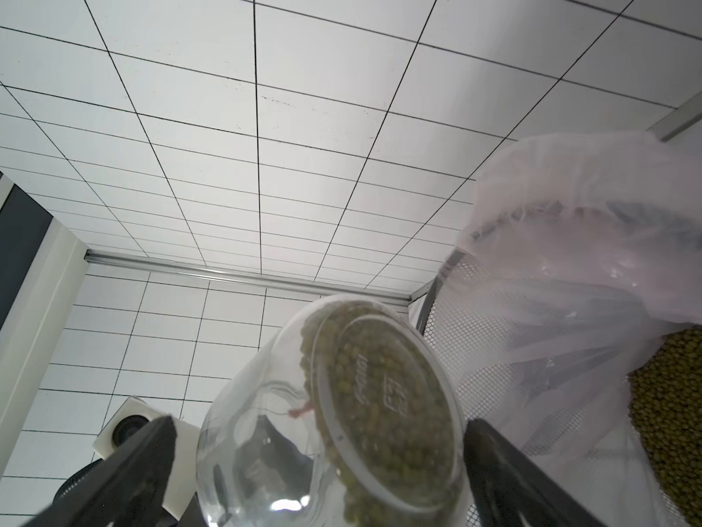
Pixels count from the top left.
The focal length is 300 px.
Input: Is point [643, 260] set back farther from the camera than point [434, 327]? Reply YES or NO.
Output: NO
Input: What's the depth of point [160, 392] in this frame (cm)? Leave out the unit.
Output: 69.3
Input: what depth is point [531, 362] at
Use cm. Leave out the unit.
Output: 28.3
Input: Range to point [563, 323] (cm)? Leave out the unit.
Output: 27.0
